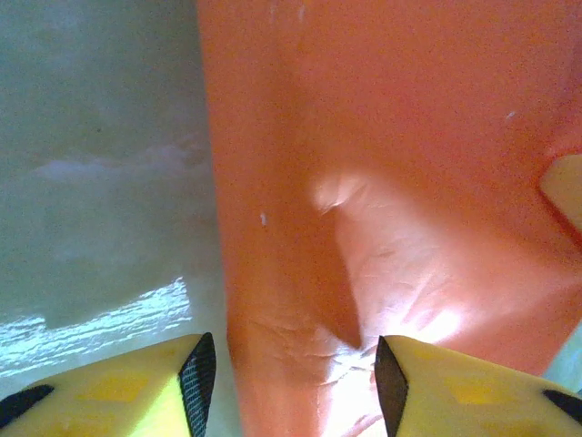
farther one between point (408, 143) and point (50, 49):
Point (408, 143).
point (183, 196) depth from viewpoint:
10.5cm.
est. distance point (108, 351) to point (326, 122):
9.6cm.
point (326, 122) distance from lens:
10.9cm.
